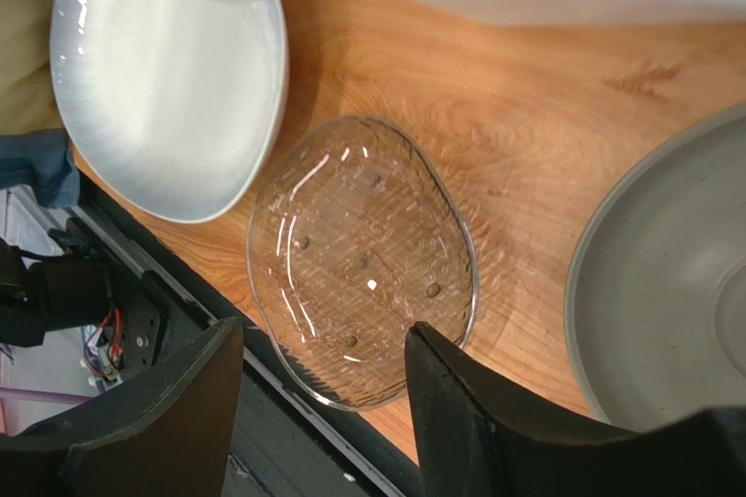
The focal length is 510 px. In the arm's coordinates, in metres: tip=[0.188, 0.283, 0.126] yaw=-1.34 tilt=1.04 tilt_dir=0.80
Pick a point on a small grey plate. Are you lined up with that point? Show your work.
Small grey plate: pixel (697, 299)
Where the gripper would land, going straight down: (491, 298)
Error right in the picture ≈ 0.078 m
Error up in the picture ≈ 0.005 m
Picture right, in the arm's axes = (cos(yaw), sin(yaw)) = (cos(-1.34), sin(-1.34)) = (0.229, -0.973)
Picture up, in the arm's axes = (-sin(yaw), cos(yaw)) = (0.973, 0.229)
Move = error right × picture right + error up × picture up = 0.078 × (0.229, -0.973) + 0.005 × (0.973, 0.229) = (0.023, -0.075) m
Goal = tip + move = (0.188, 0.283) + (0.023, -0.075) = (0.211, 0.208) m
Length of the move = √(0.023² + (-0.075)²) = 0.078 m
Lined up (within 0.02 m)? 0.078 ≥ 0.02, so no
